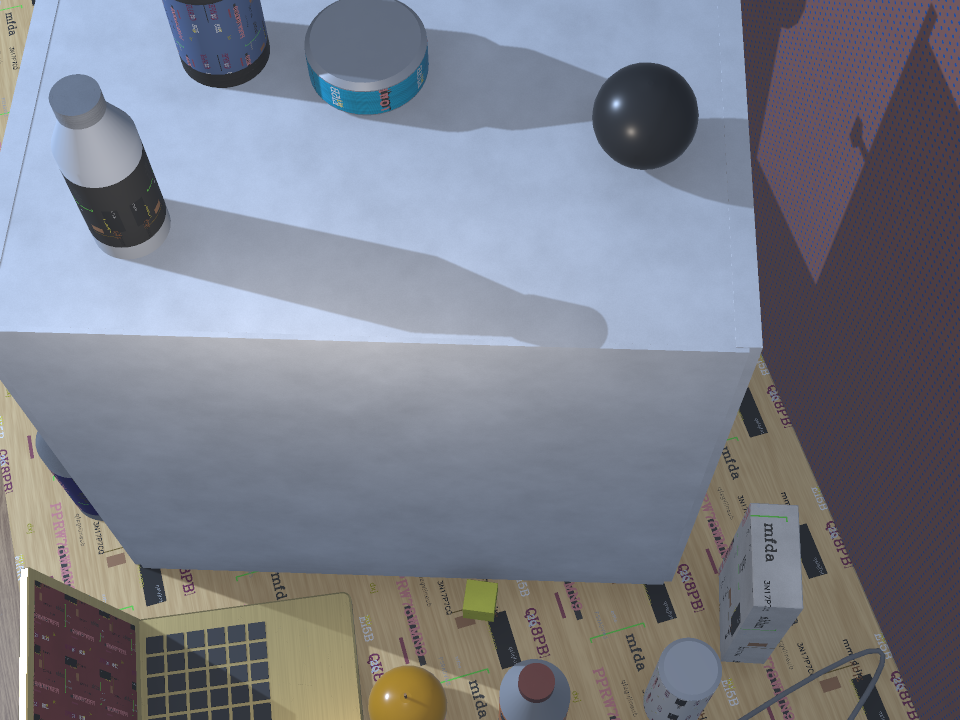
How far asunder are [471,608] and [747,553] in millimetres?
268

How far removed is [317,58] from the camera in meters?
0.937

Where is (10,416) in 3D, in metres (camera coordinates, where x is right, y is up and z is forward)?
(-0.477, -0.057, 1.394)

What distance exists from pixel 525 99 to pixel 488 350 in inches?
7.72

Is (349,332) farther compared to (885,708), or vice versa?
(885,708)

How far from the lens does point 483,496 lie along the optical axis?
43.99 inches

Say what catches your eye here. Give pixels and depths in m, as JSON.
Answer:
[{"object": "box", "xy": [760, 583], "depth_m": 1.123}, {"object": "ball", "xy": [645, 116], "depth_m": 0.879}]

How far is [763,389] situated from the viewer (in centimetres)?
140.2

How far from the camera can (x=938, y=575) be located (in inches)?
56.64

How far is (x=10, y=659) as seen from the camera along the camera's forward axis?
1936 mm

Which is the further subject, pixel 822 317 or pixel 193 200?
pixel 822 317

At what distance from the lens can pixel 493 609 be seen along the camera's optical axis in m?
1.270

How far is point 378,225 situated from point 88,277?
0.635ft

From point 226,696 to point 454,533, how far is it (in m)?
0.266

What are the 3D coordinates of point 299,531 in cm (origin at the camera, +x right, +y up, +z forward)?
(-15.9, -15.1, 121.0)

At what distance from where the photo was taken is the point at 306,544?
124.1 centimetres

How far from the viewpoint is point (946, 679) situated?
1.490 meters

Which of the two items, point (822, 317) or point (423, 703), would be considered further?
point (822, 317)
